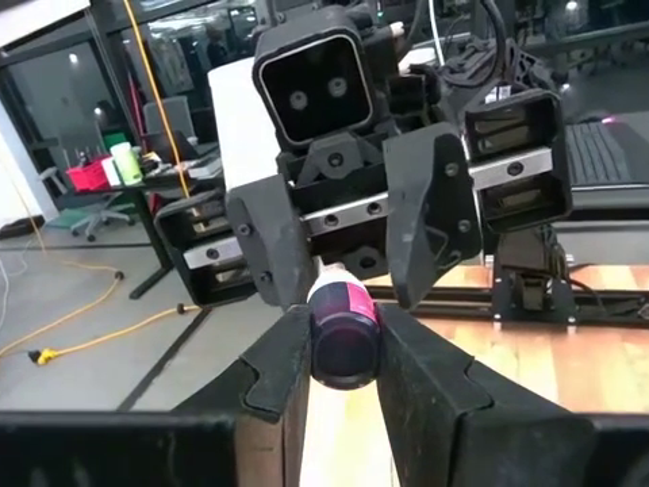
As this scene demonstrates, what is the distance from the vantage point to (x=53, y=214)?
5191 mm

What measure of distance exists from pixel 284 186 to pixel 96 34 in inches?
185.51

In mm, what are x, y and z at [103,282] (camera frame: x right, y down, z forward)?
(-1766, 308, 3401)

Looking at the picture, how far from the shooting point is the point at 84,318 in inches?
115.17

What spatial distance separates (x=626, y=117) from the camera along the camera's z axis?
1.279m

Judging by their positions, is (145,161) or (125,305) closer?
(145,161)

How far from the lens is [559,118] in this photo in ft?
0.618

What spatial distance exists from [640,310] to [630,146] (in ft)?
1.934

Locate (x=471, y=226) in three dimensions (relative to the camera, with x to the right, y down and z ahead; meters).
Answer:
(0.061, -0.007, 0.187)

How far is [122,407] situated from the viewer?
6.801ft

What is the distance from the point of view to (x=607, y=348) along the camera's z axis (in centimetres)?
65.2

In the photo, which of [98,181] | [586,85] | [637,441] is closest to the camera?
[637,441]

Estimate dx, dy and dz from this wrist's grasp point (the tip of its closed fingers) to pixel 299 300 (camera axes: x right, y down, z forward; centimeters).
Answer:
(-1.4, -0.1, 3.8)

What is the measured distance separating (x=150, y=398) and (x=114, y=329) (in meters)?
0.829

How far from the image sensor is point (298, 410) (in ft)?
0.225

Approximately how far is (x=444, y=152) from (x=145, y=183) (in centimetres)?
255.8

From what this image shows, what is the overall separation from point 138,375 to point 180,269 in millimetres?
2357

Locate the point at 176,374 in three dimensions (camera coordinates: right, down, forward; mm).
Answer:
(-769, 676, 2223)

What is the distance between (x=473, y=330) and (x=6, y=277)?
4.422 metres

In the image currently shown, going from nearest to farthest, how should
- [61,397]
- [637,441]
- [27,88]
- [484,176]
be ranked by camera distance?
[637,441], [484,176], [61,397], [27,88]

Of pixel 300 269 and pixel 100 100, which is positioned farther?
pixel 100 100

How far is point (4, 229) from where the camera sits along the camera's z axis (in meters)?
4.724

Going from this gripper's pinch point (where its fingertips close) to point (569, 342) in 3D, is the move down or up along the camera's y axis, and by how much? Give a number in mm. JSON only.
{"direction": "down", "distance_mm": 131}

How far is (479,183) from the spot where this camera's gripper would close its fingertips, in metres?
0.118

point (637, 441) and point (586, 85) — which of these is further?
point (586, 85)

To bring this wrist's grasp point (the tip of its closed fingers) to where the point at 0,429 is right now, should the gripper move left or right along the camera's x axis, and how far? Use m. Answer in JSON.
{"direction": "left", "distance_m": 0.031}

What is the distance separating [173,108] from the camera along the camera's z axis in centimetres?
348.0
